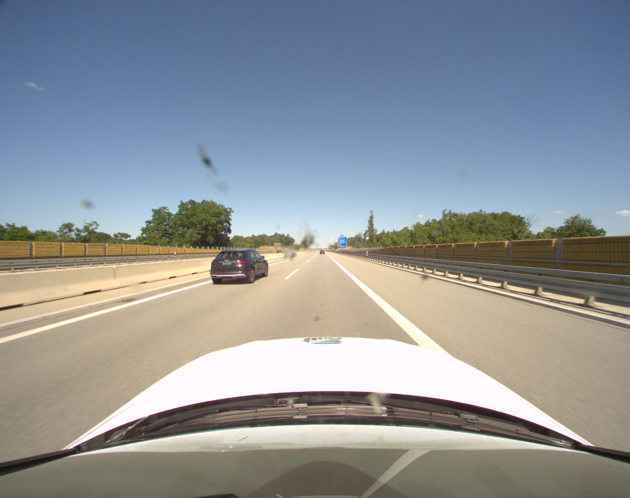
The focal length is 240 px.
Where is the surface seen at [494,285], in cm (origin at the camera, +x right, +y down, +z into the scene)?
(656, 140, 884)

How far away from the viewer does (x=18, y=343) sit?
12.8 ft

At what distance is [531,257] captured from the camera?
343 inches

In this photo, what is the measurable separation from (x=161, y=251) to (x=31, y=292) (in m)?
30.1

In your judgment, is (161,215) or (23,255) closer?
(23,255)

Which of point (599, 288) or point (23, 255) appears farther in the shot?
point (23, 255)

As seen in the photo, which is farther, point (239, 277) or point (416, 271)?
point (416, 271)

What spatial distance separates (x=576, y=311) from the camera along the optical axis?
5.32m

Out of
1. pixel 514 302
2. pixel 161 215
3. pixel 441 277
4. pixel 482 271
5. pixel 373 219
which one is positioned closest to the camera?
pixel 514 302

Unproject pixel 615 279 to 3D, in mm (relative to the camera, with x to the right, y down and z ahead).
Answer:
(6601, 709, 5262)

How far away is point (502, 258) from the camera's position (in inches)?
392

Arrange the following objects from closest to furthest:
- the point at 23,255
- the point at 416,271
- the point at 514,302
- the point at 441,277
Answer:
1. the point at 514,302
2. the point at 441,277
3. the point at 416,271
4. the point at 23,255

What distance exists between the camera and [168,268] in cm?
1158

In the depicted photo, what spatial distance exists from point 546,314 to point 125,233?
166ft

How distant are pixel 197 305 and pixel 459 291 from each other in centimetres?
837

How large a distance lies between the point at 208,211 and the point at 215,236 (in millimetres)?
12473

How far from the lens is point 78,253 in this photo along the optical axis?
21442 millimetres

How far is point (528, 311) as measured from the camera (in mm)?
5494

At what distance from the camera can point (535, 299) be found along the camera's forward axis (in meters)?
6.44

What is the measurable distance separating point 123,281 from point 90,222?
40.6 m

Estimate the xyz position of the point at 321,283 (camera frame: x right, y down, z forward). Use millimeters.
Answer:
(87, 1583, 10395)

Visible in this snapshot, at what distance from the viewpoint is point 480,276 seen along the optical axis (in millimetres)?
9781

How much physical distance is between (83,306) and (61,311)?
490 mm
